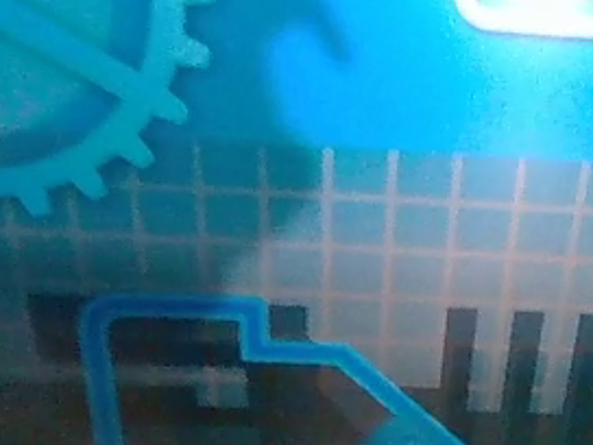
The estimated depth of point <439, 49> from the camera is 45.5 cm.
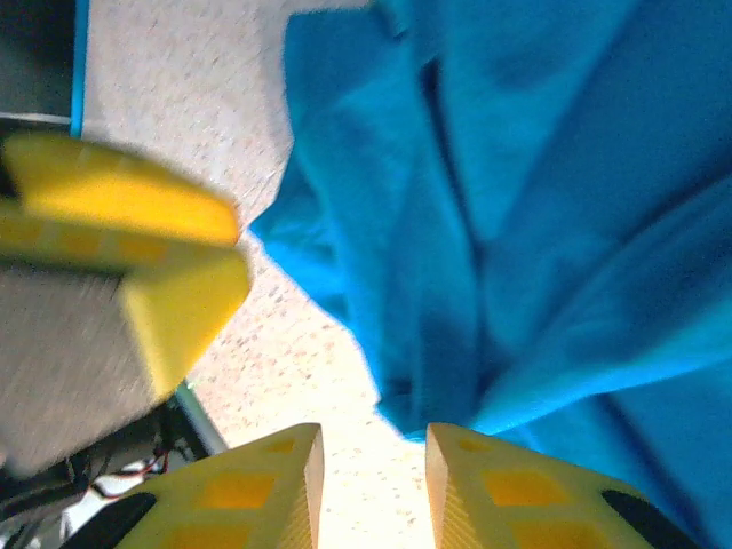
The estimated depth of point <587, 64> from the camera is 11.9 cm.
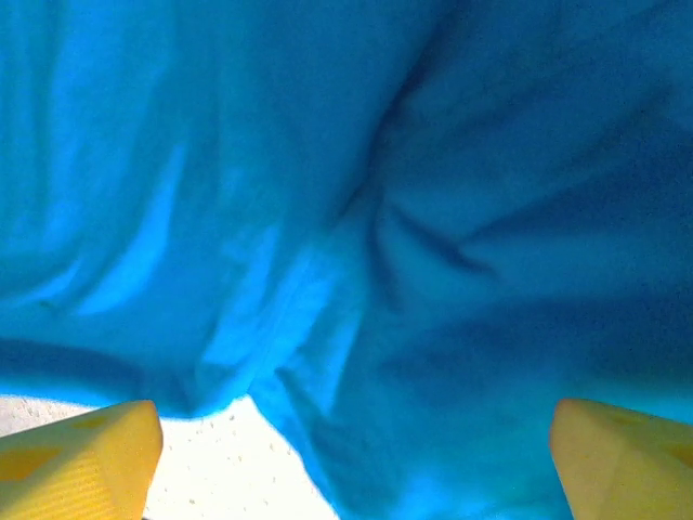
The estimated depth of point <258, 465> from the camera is 21.3 cm.
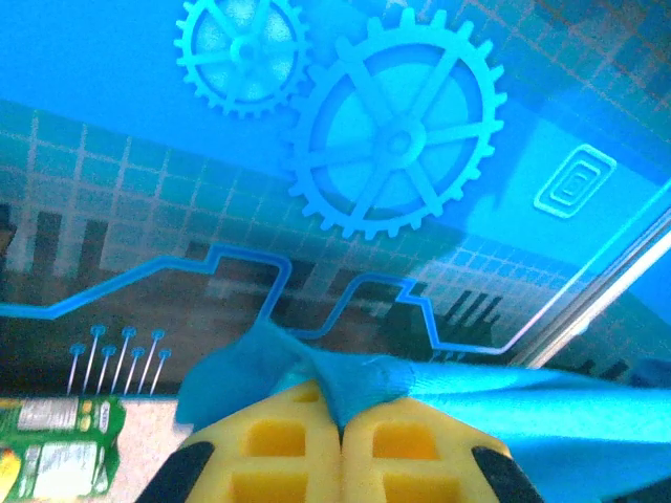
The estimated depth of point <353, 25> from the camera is 39.1 cm.
